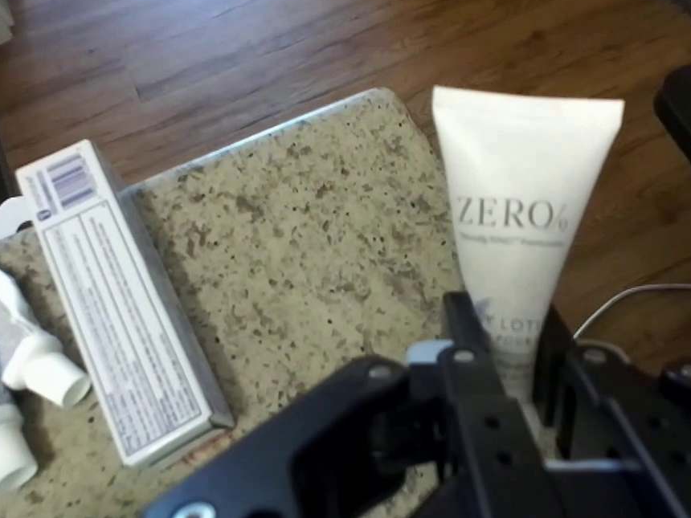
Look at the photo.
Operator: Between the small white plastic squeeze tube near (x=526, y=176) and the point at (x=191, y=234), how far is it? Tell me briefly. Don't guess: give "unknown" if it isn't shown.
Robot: Straight line: 18.7 cm.
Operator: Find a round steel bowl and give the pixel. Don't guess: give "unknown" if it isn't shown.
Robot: unknown
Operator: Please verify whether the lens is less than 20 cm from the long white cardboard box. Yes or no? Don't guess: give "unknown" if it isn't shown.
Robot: No
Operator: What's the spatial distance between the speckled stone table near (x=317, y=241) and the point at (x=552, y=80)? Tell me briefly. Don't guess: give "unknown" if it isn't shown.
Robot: Estimated: 121.1 cm.
